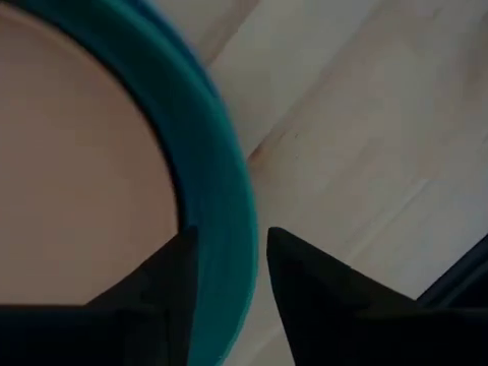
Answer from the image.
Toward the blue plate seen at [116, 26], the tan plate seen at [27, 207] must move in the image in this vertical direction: up.
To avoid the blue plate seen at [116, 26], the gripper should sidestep right.
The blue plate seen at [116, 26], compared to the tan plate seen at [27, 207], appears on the right side in the image.
